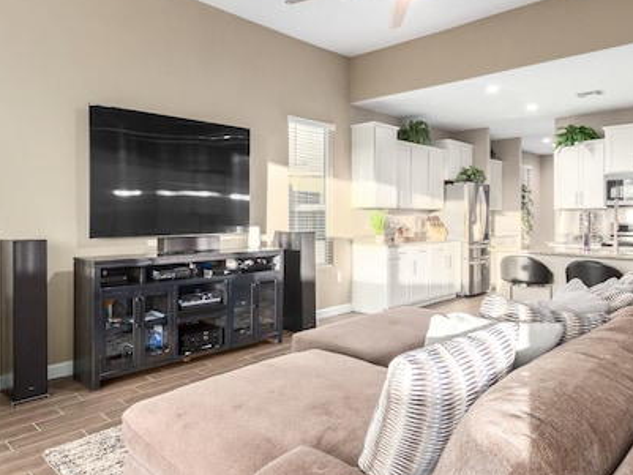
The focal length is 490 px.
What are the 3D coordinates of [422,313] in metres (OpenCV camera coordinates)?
(0.73, 0.53, 3.61)

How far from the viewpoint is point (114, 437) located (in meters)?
2.64

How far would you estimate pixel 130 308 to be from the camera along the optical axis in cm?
352

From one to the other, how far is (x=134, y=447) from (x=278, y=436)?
21.9 inches

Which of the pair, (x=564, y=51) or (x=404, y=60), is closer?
(x=564, y=51)

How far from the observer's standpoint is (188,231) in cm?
430

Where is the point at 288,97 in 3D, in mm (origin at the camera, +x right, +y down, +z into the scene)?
(-333, -1567, 5390)

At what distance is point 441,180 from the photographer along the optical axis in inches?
294

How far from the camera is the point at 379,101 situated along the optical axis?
6175mm

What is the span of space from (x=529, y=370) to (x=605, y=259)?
396cm

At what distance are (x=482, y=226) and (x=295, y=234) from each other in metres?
3.89

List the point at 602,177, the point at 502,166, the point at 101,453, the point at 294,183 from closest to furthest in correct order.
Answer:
1. the point at 101,453
2. the point at 294,183
3. the point at 602,177
4. the point at 502,166

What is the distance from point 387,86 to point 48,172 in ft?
12.9

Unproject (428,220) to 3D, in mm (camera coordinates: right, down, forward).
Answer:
(1673, -280, 7745)

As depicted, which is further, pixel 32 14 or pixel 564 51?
pixel 564 51

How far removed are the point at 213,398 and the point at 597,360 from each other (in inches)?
50.4

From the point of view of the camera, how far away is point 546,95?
236 inches

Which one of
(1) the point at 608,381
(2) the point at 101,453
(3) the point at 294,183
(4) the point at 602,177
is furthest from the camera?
(4) the point at 602,177

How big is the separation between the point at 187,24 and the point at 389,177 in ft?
10.4

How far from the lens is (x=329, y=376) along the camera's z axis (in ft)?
7.31

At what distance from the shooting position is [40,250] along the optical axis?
3.04 metres

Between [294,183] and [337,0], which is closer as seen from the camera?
[337,0]

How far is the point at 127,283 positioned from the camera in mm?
3500
